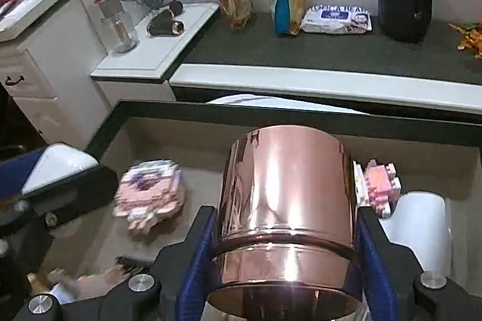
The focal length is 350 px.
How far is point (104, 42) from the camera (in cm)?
102.3
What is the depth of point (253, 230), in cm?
9.6
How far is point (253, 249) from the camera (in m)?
0.093
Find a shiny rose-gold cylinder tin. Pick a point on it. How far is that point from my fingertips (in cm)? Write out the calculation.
Where the fingertips would meet: pixel (286, 225), depth ≈ 12.9 cm
Shiny rose-gold cylinder tin: pixel (282, 245), depth ≈ 9.2 cm
Forward = object depth − fingertip depth = 9.2 − 12.9 = -3.7 cm
Right of the fingertips ≈ -0.1 cm
Down from the fingertips ≈ -0.5 cm
Total distance = √(forward² + right² + down²) = √((-3.7)² + (-0.1)² + (-0.5)²) = 3.7 cm
